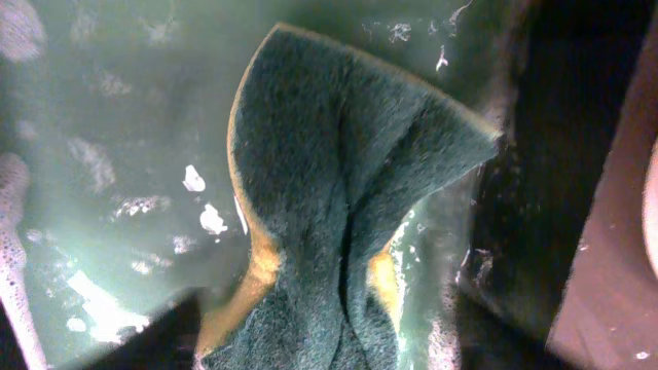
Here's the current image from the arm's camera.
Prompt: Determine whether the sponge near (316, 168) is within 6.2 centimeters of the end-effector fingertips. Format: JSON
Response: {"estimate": true}

